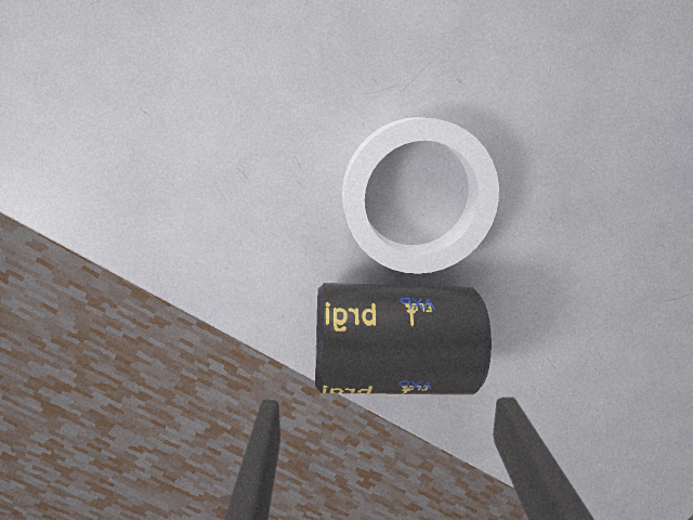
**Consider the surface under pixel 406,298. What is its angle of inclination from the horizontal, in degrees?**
71

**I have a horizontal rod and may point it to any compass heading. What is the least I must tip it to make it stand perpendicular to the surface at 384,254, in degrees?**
90

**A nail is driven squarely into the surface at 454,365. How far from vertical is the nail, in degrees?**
0

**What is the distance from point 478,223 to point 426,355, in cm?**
10

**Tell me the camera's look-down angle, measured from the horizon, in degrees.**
72

